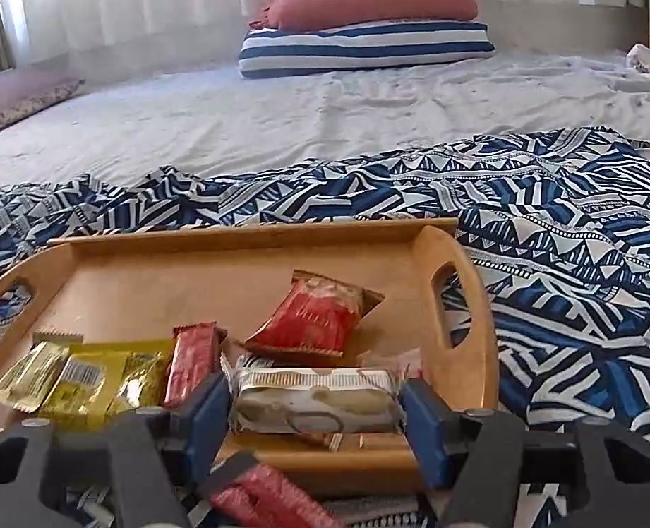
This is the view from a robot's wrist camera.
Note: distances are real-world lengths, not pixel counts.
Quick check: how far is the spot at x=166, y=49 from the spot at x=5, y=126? 59.1 centimeters
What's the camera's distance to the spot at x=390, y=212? 50.1 centimeters
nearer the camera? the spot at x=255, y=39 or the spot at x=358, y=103 the spot at x=358, y=103
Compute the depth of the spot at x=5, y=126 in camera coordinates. 128.8 centimeters
